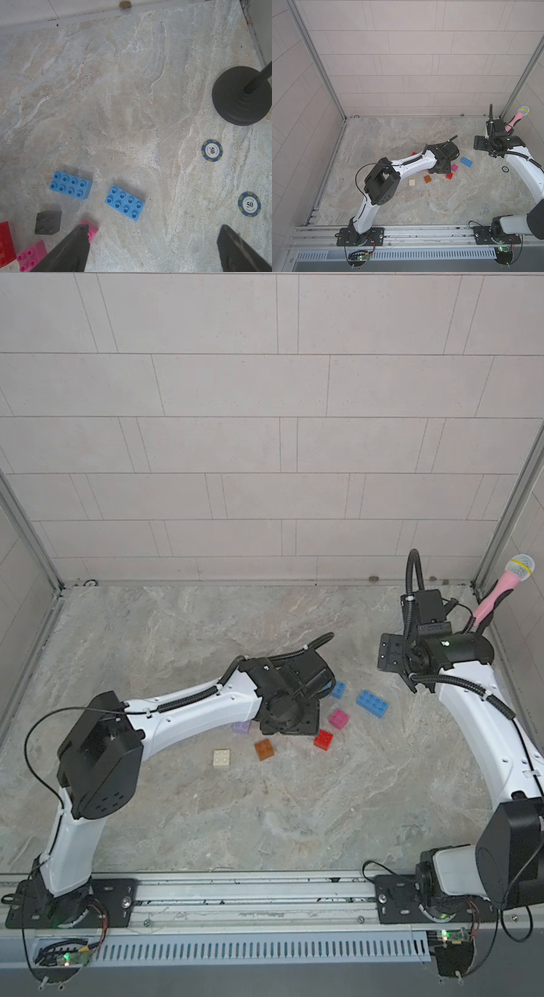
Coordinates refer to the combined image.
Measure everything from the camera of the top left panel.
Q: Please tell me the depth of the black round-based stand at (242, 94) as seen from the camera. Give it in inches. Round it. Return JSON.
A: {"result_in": 12}
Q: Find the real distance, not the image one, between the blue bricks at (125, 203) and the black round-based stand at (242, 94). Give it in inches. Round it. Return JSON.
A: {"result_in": 11}
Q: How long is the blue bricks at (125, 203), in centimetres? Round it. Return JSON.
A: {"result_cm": 6}
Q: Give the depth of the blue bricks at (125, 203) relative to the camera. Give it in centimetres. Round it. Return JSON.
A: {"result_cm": 26}
